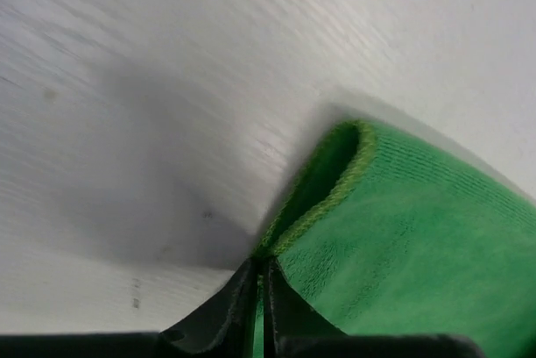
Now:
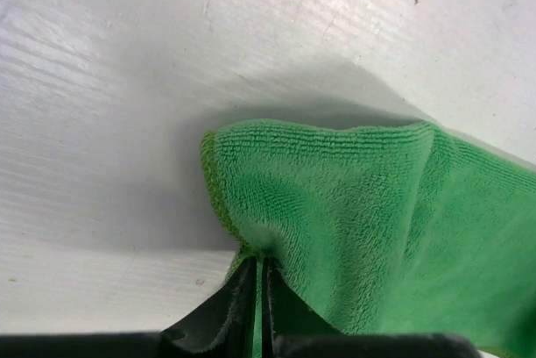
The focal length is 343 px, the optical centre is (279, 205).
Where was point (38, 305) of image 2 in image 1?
hidden
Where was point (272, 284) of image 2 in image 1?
on the gripper
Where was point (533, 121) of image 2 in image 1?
out of view
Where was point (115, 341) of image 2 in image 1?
on the gripper
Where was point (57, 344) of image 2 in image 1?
on the gripper
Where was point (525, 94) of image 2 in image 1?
out of view
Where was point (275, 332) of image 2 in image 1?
on the gripper
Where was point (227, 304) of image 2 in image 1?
on the gripper
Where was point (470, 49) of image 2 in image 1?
out of view
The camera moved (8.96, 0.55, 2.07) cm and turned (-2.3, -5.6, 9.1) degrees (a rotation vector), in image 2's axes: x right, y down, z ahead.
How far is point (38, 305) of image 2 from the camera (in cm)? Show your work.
Same point in image 1: hidden, so can't triangulate
Depth by eye: about 14.5 cm
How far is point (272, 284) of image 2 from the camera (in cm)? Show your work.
Same point in image 1: it moves with the camera, so can't triangulate
Depth by eye: about 10.9 cm
